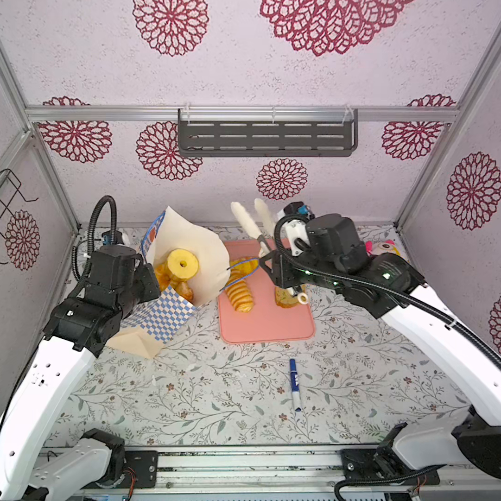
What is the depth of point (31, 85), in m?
0.904
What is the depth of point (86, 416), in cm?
82.7
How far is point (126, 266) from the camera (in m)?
0.539
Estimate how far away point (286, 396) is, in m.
0.860
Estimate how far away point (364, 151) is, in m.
1.071
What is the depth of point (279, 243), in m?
0.531
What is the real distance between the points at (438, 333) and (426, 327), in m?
0.015
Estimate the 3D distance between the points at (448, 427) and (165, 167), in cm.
95.8
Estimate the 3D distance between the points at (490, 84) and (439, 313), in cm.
77.1
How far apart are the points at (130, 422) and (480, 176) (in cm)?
109.3
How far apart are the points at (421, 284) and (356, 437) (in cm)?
51.2
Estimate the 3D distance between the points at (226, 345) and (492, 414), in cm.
62.0
